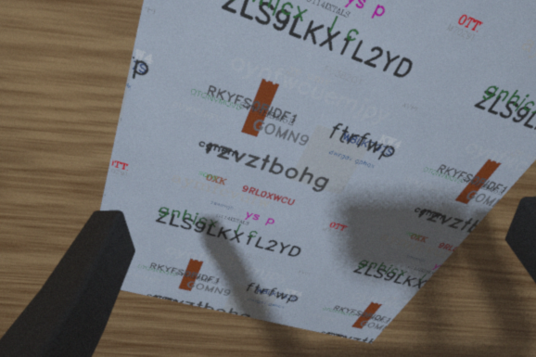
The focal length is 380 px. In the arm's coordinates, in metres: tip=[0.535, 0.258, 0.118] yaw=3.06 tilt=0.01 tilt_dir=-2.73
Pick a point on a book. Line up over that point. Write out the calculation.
Book: pixel (335, 103)
Where the gripper would land: (306, 144)
Offset right in the image ≈ 0.010 m
Offset up in the image ≈ 0.017 m
Image right, in the arm's axes = (cos(yaw), sin(yaw)) = (cos(3.06), sin(3.06)) = (-0.997, 0.082)
Image up, in the arm's axes = (-sin(yaw), cos(yaw)) = (-0.082, -0.997)
Move = offset right * image right + offset up * image up = 0.010 * (-0.997, 0.082) + 0.017 * (-0.082, -0.997) = (-0.011, -0.016) m
New position = tip + move = (0.535, 0.258) + (-0.011, -0.016) = (0.524, 0.242) m
Distance to move = sqrt((-0.011)^2 + (-0.016)^2) = 0.019 m
Lined up already (within 0.02 m)? 0.019 < 0.02, so yes
